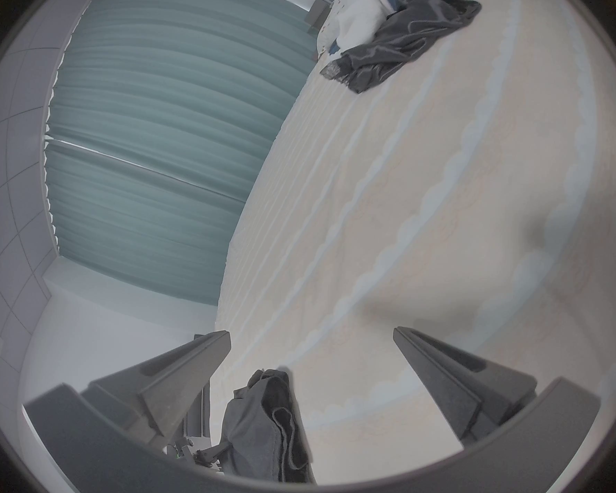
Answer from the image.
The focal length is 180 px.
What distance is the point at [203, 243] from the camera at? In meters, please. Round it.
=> approximately 1.72 m
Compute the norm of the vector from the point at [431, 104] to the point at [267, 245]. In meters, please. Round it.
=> approximately 0.38 m
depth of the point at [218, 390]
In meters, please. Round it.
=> approximately 0.50 m
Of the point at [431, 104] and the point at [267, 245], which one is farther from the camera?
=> the point at [267, 245]
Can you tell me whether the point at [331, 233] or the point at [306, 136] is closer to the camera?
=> the point at [331, 233]
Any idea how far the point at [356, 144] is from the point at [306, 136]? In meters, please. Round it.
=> approximately 0.27 m
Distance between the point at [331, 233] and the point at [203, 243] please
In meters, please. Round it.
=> approximately 1.89 m
